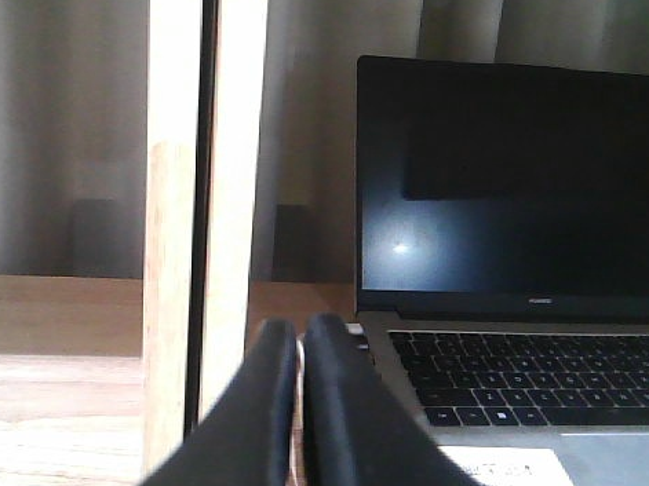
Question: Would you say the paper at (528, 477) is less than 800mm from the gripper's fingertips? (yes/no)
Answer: yes

